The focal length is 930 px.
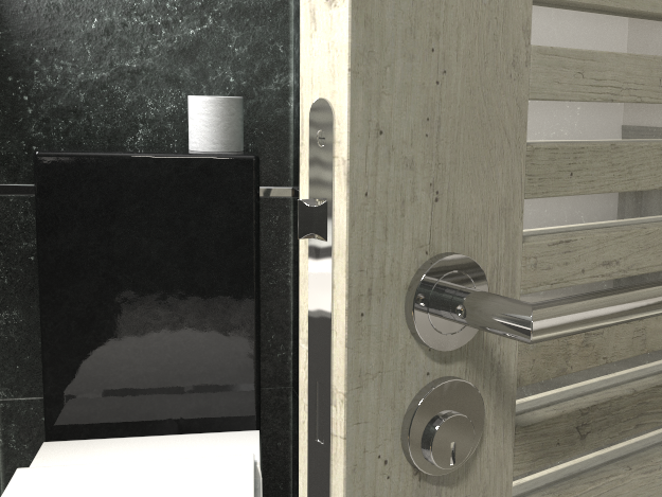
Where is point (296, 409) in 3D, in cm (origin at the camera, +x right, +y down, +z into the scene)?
(-9, 44, 257)

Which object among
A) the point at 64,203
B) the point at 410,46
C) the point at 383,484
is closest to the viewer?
the point at 410,46

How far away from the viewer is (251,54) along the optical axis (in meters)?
2.45

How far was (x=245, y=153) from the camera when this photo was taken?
7.53 ft

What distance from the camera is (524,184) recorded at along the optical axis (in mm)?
603

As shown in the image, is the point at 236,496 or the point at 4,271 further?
the point at 4,271

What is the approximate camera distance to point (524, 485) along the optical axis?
2.22ft

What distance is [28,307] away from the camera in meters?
2.52

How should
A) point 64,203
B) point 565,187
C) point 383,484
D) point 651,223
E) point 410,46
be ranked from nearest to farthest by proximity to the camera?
point 410,46, point 383,484, point 565,187, point 651,223, point 64,203

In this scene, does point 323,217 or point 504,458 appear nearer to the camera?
point 323,217

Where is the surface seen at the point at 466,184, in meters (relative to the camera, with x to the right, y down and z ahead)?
(0.08, -0.04, 0.58)

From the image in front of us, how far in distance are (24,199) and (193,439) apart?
74cm

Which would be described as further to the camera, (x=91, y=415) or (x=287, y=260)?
(x=287, y=260)

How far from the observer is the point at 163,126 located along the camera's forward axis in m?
2.47

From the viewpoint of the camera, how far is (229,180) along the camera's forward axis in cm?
226

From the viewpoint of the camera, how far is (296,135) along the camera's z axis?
245cm

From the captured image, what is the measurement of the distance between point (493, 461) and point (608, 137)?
0.83 feet

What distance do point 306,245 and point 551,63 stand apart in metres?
0.20

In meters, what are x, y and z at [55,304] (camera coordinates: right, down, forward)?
(-0.62, 0.13, 2.28)

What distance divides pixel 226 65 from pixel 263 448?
104cm

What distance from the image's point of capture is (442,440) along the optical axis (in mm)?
579

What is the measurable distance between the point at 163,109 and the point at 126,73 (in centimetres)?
12

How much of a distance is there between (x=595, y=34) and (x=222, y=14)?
6.19ft
